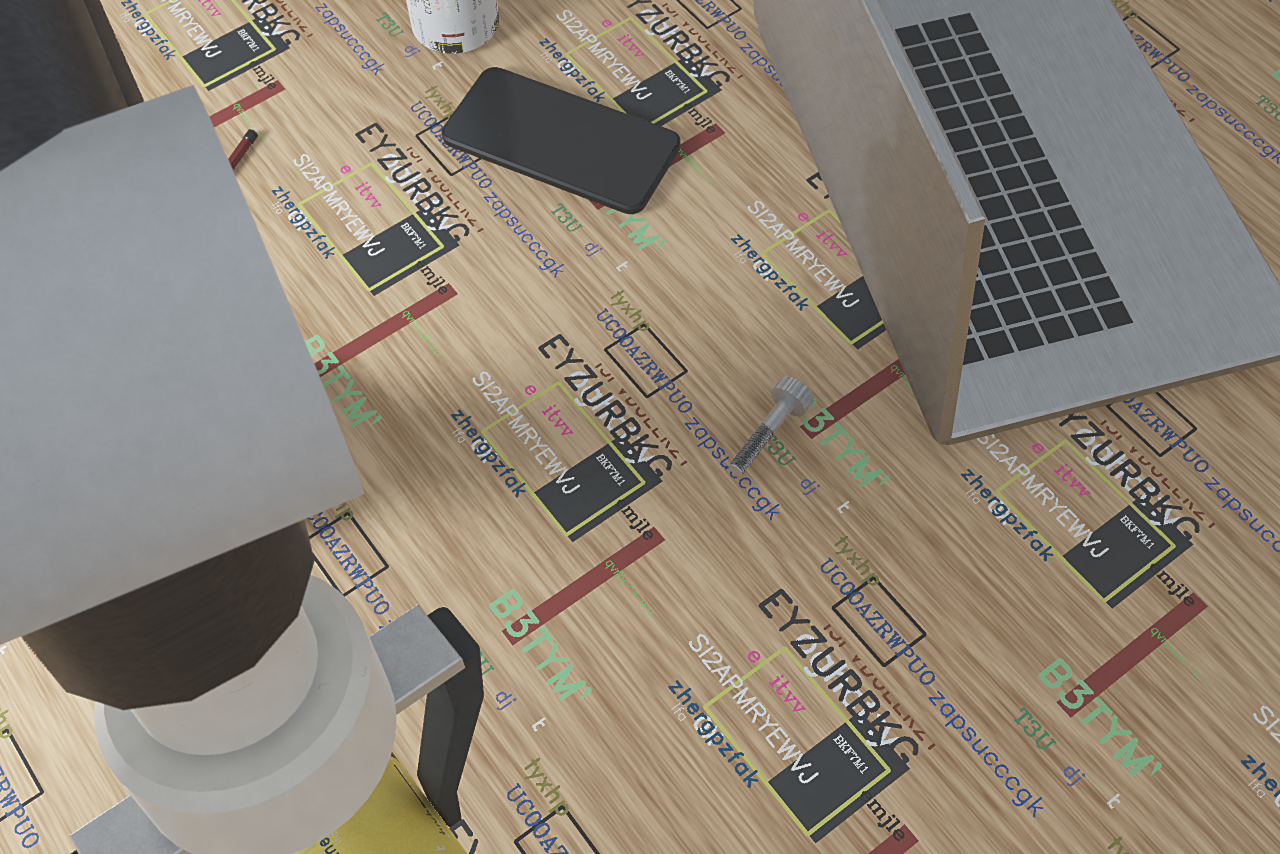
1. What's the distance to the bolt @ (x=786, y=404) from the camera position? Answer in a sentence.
It's 87.5 centimeters away.
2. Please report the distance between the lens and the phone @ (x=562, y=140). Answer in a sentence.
It's 98.6 centimeters away.
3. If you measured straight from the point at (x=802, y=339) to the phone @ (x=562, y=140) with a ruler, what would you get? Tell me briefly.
Best guess: 21.2 centimeters.
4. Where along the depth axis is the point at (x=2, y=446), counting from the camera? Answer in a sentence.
The depth is 24.9 centimeters.
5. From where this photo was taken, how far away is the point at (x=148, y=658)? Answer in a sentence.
It's 30.9 centimeters away.
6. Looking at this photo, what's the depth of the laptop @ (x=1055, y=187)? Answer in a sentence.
Its depth is about 95.5 centimeters.
